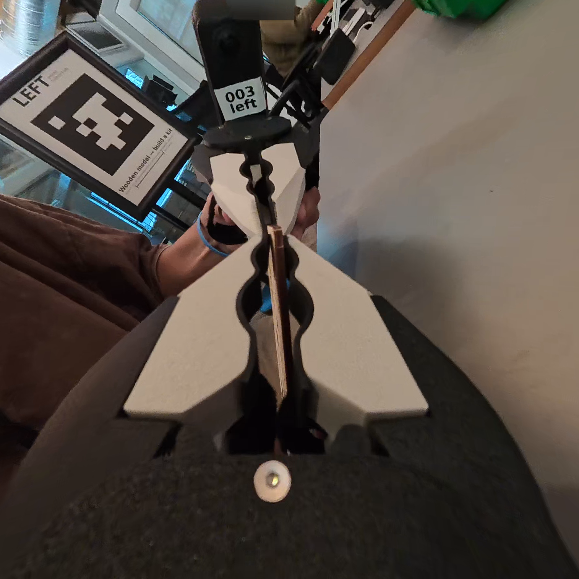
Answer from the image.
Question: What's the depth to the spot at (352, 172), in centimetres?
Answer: I'd say 37.5 cm.

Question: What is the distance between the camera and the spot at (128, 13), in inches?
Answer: I'd say 155.1 in.

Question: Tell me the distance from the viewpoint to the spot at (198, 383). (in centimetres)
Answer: 7.0 cm from the camera.

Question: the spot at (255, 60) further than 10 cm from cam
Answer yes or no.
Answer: yes

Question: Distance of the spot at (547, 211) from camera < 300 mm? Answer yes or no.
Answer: yes

